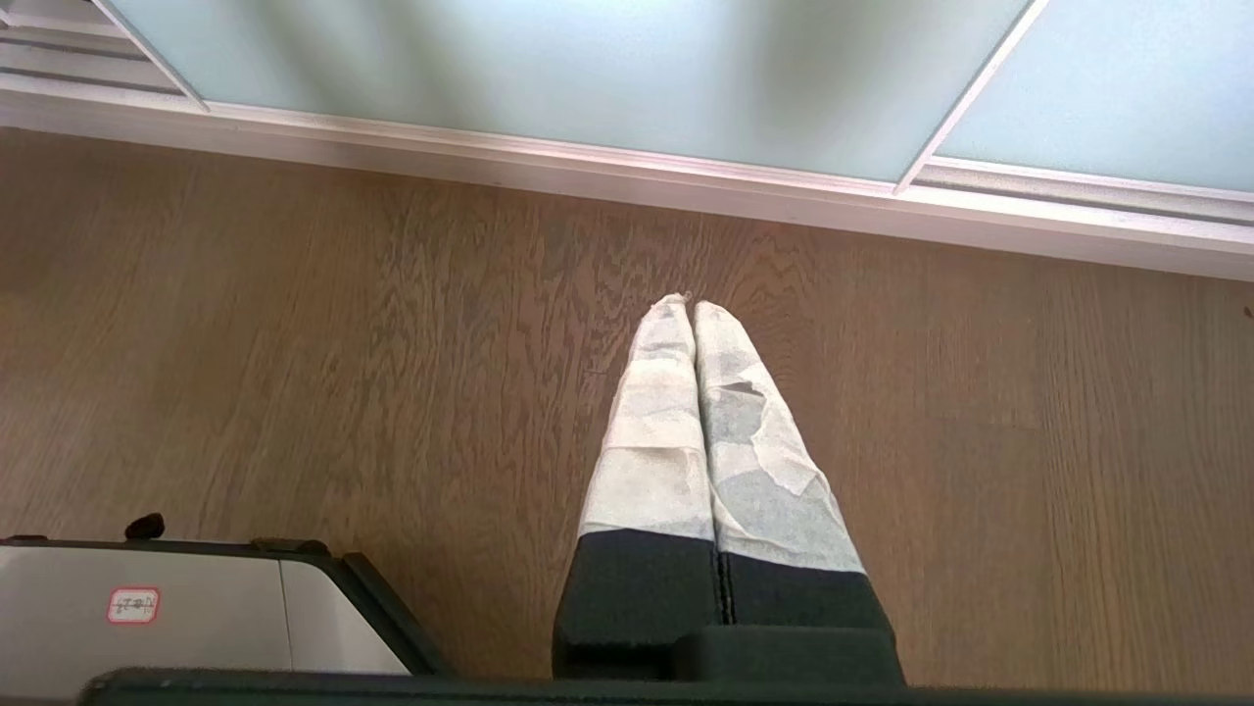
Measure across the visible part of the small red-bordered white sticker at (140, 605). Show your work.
Real size: about 3.3 cm
Edges: (109, 605), (158, 605)
Size in pixels = 158 - 109 = 49 px
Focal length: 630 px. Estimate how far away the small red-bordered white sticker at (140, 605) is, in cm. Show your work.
Depth = focal length * real size / size in pixels = 630 * 3.3 / 49 = 42.4 cm
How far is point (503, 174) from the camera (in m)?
0.78
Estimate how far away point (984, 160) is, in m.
0.65
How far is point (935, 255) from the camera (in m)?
0.77
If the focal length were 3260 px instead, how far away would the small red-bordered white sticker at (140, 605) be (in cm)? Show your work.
Depth = focal length * real size / size in pixels = 3260 * 3.3 / 49 = 219.6 cm
